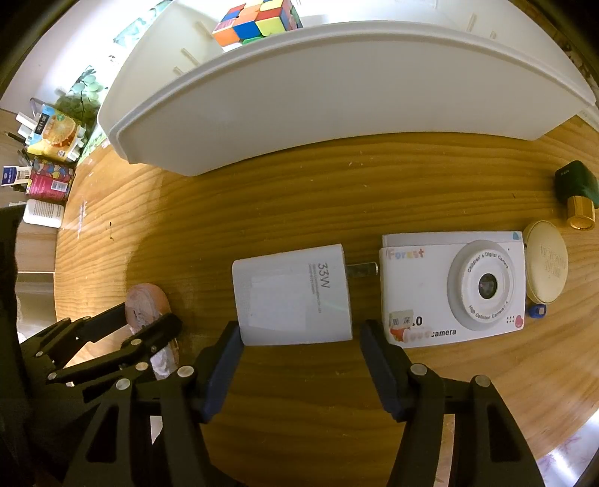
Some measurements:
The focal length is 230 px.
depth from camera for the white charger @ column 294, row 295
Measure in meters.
about 0.105 m
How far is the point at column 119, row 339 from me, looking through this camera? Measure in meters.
about 0.174 m
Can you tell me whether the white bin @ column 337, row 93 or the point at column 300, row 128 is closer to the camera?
the white bin @ column 337, row 93
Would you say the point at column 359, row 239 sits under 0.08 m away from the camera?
nope
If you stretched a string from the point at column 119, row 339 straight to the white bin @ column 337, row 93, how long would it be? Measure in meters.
about 0.272 m
